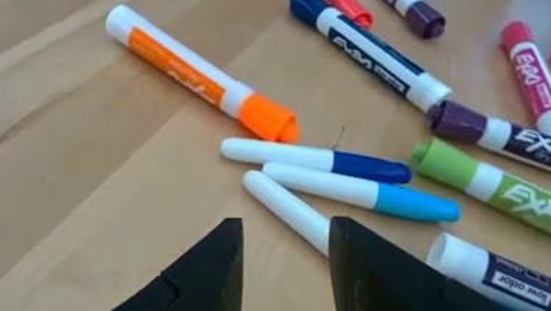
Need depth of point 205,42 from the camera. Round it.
0.29m
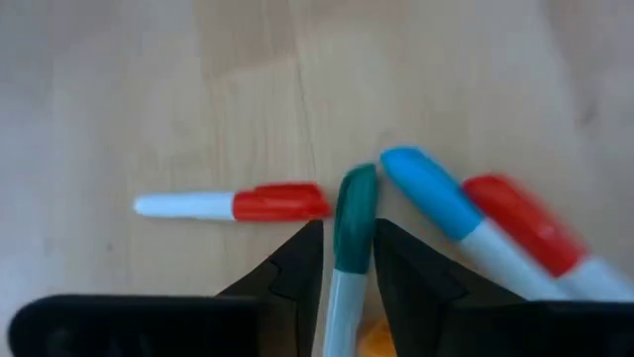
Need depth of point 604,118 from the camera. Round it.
0.13m
